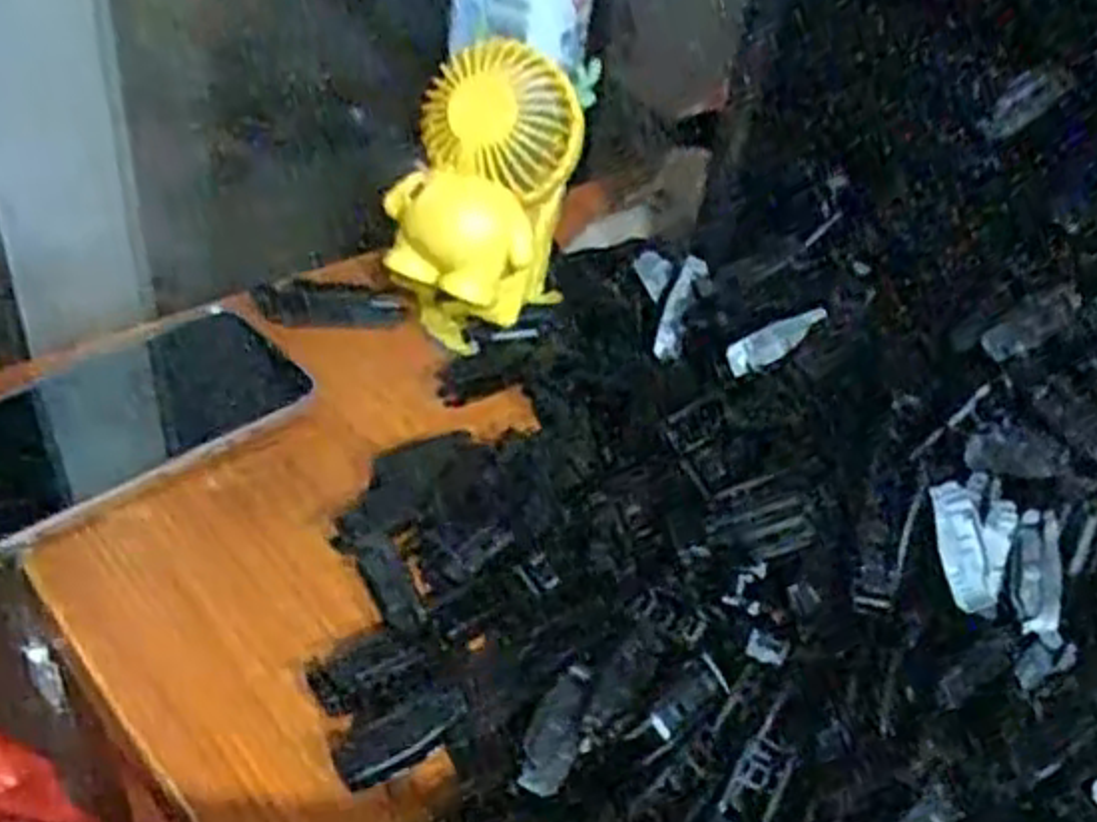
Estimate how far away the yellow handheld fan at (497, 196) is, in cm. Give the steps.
Endpoints: (509, 39), (451, 351)
Actual span ≈ 14.0 cm
Span in pixels = √((509 − 451)² + (351 − 39)²) = 317 px
Focal length ≈ 1170 px
Distance = focal length × actual span ÷ span in pixels = 1170 × 14.0 ÷ 317 = 51.7 cm
